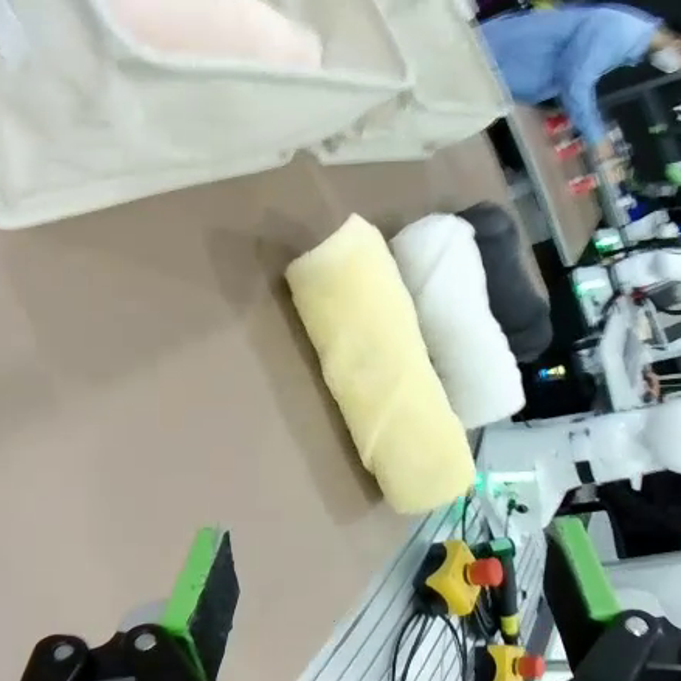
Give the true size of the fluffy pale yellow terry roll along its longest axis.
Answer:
About 0.21 metres.
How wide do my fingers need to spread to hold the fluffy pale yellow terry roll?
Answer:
About 0.08 metres.
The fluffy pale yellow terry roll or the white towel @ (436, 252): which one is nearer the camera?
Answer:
The fluffy pale yellow terry roll.
